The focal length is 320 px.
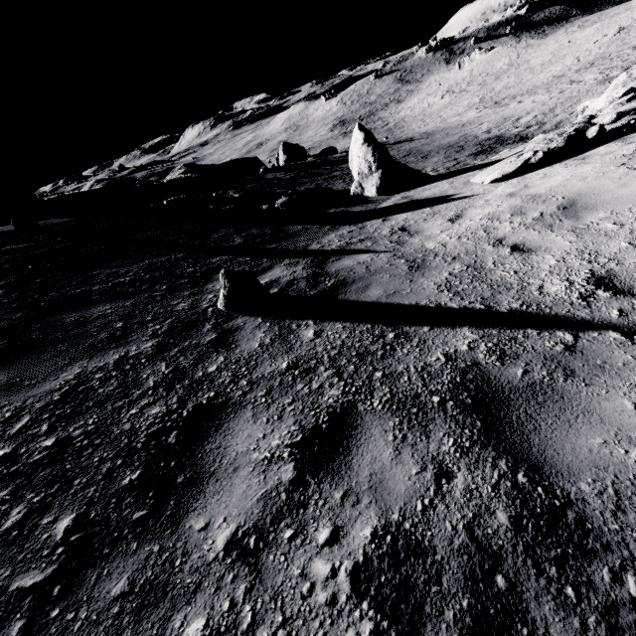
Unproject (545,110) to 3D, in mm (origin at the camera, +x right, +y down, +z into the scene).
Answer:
(18510, -16890, 25922)

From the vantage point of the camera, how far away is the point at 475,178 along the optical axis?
8.97 metres

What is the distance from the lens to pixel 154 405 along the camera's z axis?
2740mm

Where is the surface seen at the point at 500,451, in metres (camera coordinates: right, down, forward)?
(1.10, 0.80, 1.91)

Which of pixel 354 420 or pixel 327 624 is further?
pixel 354 420

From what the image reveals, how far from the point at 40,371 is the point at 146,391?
141cm

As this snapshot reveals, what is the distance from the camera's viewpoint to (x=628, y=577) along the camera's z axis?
1317 mm

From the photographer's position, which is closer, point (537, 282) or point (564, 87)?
point (537, 282)

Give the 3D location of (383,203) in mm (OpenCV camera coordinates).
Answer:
(2229, -3931, 10891)

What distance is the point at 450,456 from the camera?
1938 millimetres

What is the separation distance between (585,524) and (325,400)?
5.29 ft

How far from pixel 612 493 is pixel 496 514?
0.60 meters

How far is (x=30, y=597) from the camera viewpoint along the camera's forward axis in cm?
154

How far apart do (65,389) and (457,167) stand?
17915mm

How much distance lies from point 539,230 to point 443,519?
182 inches

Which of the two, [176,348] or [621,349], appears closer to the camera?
[621,349]

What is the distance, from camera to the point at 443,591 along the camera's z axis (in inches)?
54.1

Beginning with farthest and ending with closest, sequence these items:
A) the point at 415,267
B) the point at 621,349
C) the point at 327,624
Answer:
the point at 415,267 → the point at 621,349 → the point at 327,624

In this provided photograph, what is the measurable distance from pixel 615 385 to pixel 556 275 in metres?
1.87

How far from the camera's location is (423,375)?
2629 millimetres

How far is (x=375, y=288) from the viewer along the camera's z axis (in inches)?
170

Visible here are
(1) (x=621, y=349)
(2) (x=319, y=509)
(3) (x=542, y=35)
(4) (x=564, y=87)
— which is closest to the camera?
(2) (x=319, y=509)

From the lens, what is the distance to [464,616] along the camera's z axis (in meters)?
1.29
